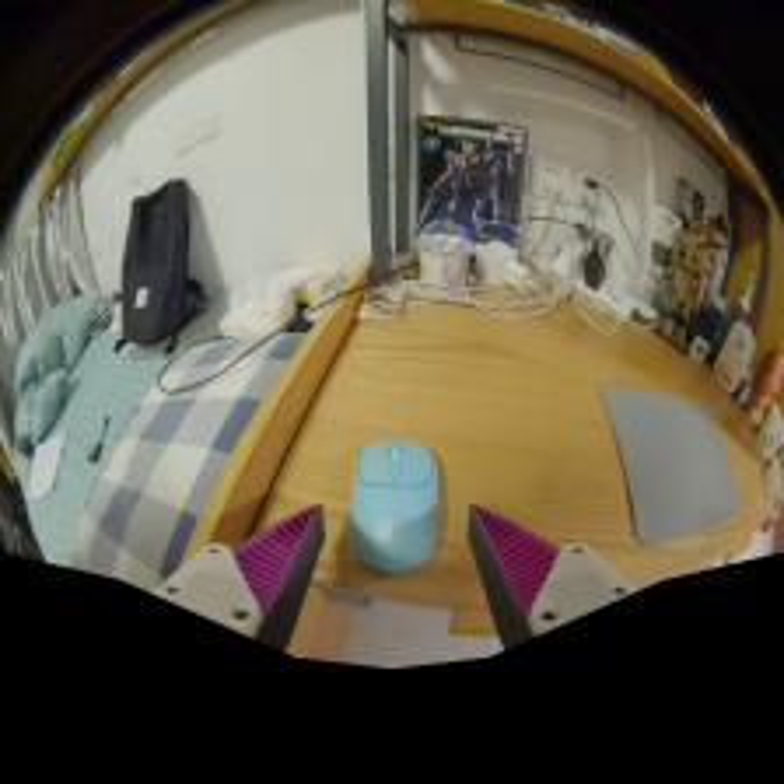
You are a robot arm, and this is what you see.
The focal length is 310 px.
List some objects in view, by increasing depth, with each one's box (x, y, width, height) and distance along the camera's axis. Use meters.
- light blue computer mouse: [350, 441, 91, 133]; 0.198 m
- model kit box: [416, 116, 112, 126]; 0.416 m
- white cable: [399, 280, 157, 38]; 0.453 m
- white power strip: [574, 284, 56, 38]; 0.466 m
- white charger: [476, 242, 42, 45]; 0.471 m
- black backpack: [116, 178, 87, 176]; 0.615 m

